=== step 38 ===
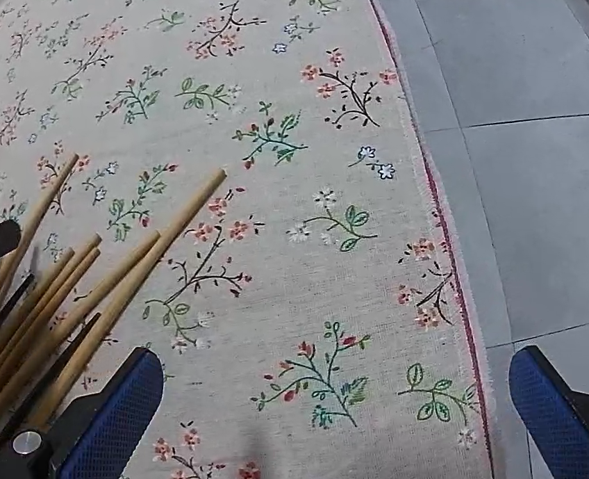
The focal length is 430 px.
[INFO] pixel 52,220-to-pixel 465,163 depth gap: 28.3 centimetres
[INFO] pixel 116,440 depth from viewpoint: 8.6 centimetres
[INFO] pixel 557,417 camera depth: 7.7 centimetres
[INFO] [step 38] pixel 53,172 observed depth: 26.0 centimetres
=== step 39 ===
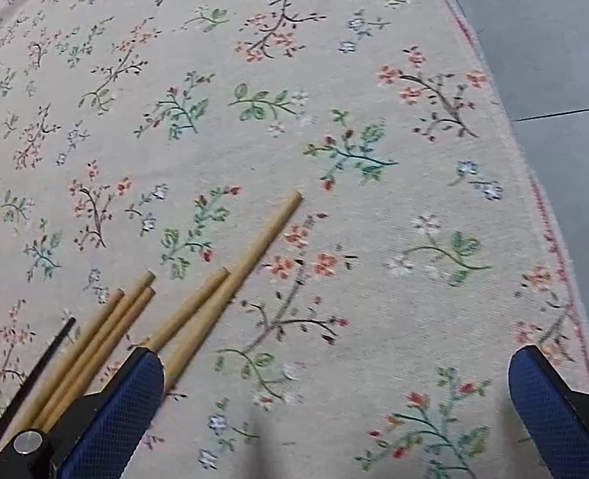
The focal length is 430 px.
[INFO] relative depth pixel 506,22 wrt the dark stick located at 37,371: 33.0 centimetres
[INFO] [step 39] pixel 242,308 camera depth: 18.5 centimetres
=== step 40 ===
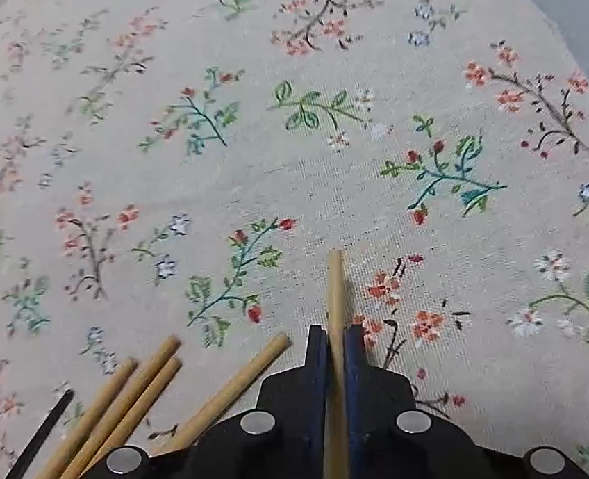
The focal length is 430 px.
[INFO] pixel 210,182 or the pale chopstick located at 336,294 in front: the pale chopstick located at 336,294
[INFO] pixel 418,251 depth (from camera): 13.6 centimetres
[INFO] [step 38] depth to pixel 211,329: 19.5 centimetres
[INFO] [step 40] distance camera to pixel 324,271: 14.4 centimetres
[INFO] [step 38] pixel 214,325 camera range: 19.6 centimetres
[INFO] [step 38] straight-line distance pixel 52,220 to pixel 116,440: 20.6 centimetres
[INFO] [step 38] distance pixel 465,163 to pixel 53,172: 48.0 centimetres
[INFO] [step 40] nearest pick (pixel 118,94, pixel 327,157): pixel 327,157
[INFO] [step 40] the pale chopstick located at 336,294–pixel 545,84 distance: 11.6 centimetres
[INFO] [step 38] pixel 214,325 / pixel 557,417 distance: 15.3 centimetres
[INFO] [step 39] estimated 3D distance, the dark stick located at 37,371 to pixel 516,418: 25.1 centimetres
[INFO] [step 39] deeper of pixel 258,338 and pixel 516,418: pixel 258,338
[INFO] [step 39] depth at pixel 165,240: 21.1 centimetres
